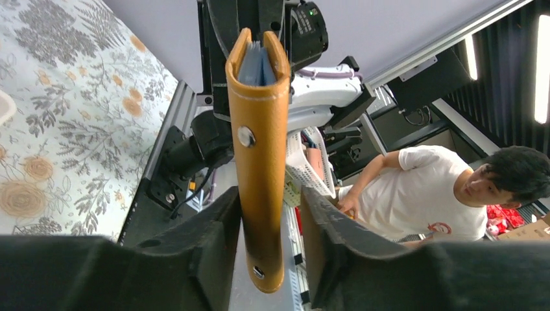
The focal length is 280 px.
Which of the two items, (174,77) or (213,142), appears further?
(174,77)

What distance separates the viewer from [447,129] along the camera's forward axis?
14.389 feet

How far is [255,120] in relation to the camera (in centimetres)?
8.1

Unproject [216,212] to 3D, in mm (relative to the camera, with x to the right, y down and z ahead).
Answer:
(-22, 20, 103)

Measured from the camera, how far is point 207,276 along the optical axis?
73 millimetres

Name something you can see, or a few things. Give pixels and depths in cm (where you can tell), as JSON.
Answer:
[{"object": "holder", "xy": [259, 129], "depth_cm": 8.3}, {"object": "white shirt", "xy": [428, 188]}]

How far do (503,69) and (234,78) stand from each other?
4.13m

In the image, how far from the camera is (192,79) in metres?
0.74

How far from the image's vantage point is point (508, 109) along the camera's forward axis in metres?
3.33

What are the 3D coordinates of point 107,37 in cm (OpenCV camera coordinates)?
(-32.9, -23.5, 53.8)

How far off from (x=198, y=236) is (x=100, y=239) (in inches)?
1.81

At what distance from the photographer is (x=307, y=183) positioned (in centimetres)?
91.8

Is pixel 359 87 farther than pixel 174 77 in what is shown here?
No

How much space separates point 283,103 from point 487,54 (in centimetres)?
421.0

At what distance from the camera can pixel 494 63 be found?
321.7 cm

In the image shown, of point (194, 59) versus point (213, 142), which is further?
point (194, 59)

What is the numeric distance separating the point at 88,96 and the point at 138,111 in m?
0.10

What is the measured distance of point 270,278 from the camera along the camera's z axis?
0.13 meters
